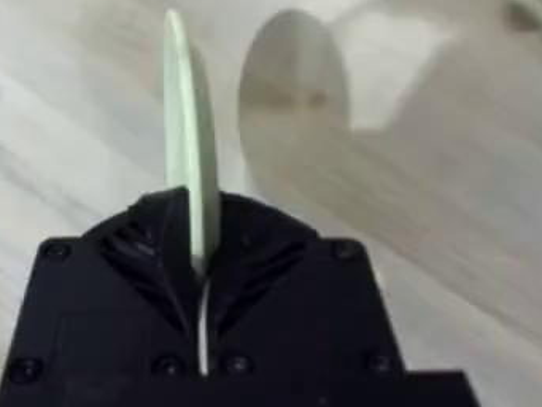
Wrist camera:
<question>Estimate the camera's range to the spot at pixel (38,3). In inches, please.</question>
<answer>14 in.</answer>
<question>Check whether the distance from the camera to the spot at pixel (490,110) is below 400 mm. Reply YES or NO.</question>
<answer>YES.</answer>
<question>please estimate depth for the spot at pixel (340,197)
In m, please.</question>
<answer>0.35 m.</answer>
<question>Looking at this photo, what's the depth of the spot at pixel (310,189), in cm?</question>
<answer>35 cm.</answer>
